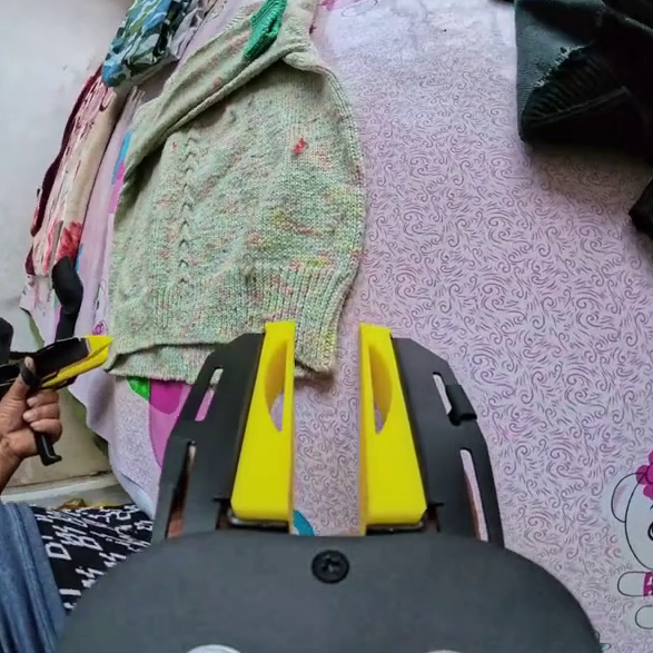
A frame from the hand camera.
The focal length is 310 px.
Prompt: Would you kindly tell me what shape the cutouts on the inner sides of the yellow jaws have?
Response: The cutouts are curved, like half-ovals.

Prompt: How far do you reckon the surface at 496,302 is from the pink bear-print bed sheet @ 501,269?
Response: 0.022 metres

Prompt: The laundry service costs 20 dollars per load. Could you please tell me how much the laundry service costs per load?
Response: 20 dollars

Prompt: Distance of the patterned sweater @ 243,201 from the lens?
Response: 0.310 metres

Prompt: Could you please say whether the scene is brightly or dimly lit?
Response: The scene is brightly lit.

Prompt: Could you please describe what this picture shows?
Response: A black gripper with yellow jaws is held over a pink patterned sheet with a light green knitted garment and other clothes on it, while a hand holds a similar black and yellow device at the left.

